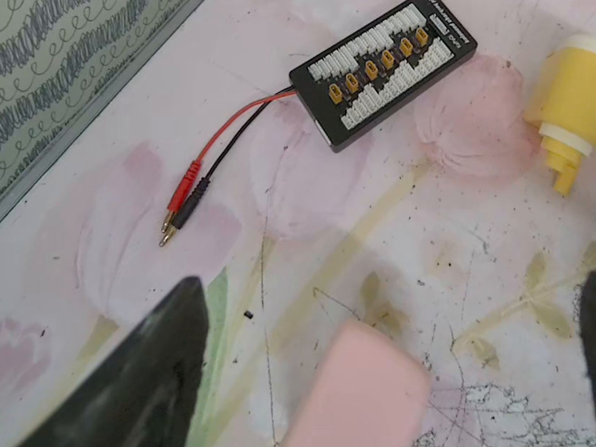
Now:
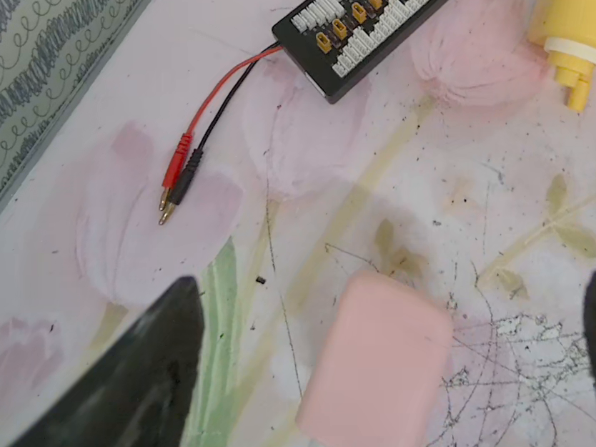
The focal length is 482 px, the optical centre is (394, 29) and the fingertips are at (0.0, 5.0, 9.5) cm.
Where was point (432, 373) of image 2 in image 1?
[407, 429]
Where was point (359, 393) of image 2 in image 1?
[338, 437]
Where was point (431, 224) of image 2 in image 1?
[416, 284]
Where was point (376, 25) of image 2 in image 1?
[385, 84]
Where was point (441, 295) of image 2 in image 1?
[417, 354]
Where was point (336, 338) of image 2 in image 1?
[323, 379]
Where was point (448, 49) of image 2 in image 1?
[449, 117]
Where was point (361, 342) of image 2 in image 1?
[345, 388]
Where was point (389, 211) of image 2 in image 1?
[377, 265]
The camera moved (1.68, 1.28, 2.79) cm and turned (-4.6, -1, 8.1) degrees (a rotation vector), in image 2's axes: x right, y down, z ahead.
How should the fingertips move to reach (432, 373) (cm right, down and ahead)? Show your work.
In image 1: (407, 429)
Lens distortion: small, but non-square pixels can throw off triangulation
Depth ≈ 20.5 cm
Right of the camera ≈ 1.7 cm
Down from the camera ≈ 13.8 cm
From the fingertips = (right, down, depth) - fingertips = (1.7, 13.8, 20.5) - (0.0, 5.0, 9.5) = (1.7, 8.8, 11.0) cm
Would closing now pinch that exact spot? no
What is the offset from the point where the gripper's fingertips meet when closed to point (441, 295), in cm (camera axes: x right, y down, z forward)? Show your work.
In image 1: (417, 354)
Lens distortion: small, but non-square pixels can throw off triangulation
Depth ≈ 28.7 cm
Right of the camera ≈ 2.8 cm
Down from the camera ≈ 14.9 cm
From the fingertips = (right, down, depth) - fingertips = (2.8, 14.9, 28.7) - (0.0, 5.0, 9.5) = (2.8, 9.9, 19.2) cm
Would closing now pinch that exact spot? no
